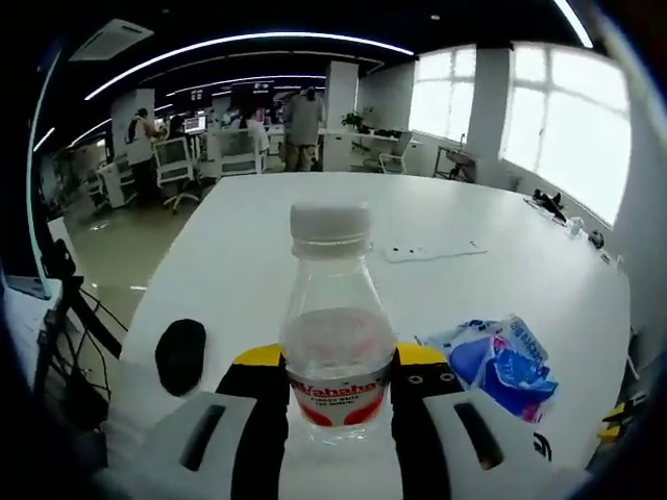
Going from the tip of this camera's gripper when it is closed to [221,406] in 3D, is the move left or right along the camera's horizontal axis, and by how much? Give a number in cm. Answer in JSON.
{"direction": "left", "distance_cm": 3.7}

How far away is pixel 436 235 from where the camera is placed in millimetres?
497

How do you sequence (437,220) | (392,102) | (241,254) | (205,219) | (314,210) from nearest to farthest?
1. (314,210)
2. (241,254)
3. (205,219)
4. (437,220)
5. (392,102)

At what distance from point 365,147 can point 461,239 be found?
10.207 feet

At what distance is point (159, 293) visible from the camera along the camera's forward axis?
0.27 m

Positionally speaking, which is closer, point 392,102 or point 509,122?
point 509,122

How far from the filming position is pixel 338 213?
2.89 inches

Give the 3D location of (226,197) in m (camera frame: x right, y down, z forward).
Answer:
(-0.351, -0.156, 0.605)

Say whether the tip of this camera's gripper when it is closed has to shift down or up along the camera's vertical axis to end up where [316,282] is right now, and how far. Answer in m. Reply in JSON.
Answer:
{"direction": "up", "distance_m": 0.037}

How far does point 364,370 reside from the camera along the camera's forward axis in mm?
79

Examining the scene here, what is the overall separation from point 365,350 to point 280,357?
41 mm

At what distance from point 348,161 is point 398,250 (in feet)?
9.48

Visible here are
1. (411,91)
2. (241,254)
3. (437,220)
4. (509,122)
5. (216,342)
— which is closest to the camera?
(216,342)

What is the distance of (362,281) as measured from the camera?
0.08 m

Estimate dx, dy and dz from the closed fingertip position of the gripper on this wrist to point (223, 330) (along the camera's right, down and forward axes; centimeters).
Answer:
(-14.9, 5.8, 11.8)

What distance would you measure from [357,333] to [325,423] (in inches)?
2.46

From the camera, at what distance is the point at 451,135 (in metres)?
3.00

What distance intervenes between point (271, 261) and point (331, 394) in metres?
0.32

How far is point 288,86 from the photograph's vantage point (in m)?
4.49

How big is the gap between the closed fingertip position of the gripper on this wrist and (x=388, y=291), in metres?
0.23

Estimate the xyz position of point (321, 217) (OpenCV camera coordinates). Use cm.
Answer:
(-0.6, -1.0, 7.4)

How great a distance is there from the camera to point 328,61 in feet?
13.65

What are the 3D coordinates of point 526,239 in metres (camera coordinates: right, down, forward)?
(0.645, -0.030, 0.555)

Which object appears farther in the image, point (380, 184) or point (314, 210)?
point (380, 184)

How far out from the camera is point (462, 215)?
0.63 m

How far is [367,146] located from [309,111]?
130.3 centimetres

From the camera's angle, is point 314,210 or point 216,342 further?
point 216,342
